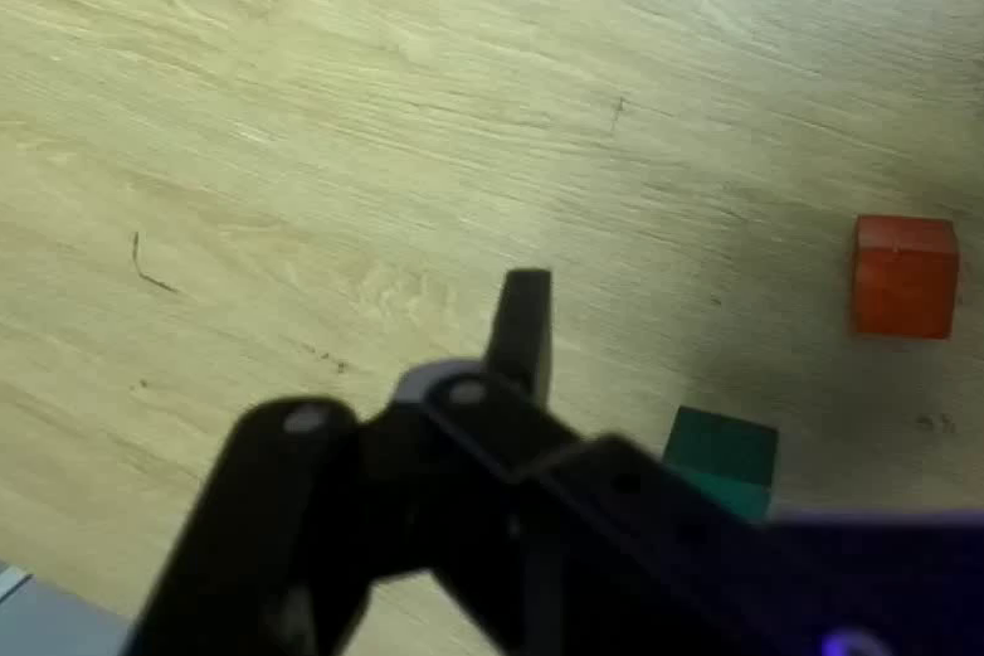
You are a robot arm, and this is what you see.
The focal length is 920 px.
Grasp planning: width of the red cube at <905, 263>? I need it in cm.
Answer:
3.9 cm
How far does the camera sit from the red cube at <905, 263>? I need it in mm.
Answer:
364 mm
